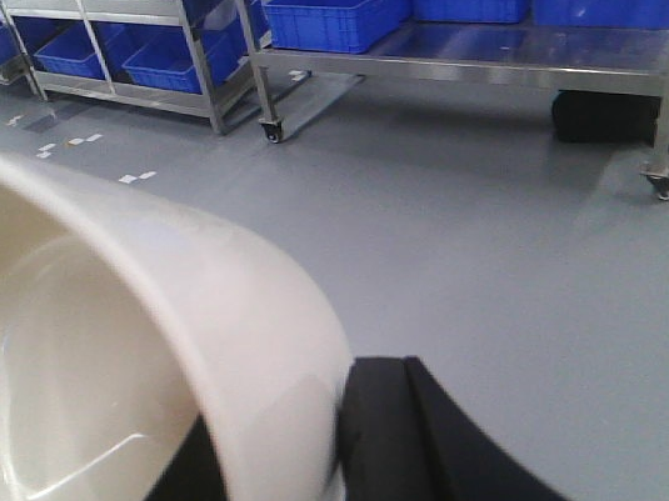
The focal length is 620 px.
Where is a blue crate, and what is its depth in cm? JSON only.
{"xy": [337, 16], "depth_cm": 208.3}
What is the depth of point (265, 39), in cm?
288.6
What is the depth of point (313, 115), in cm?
260.6
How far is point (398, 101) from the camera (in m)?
2.575
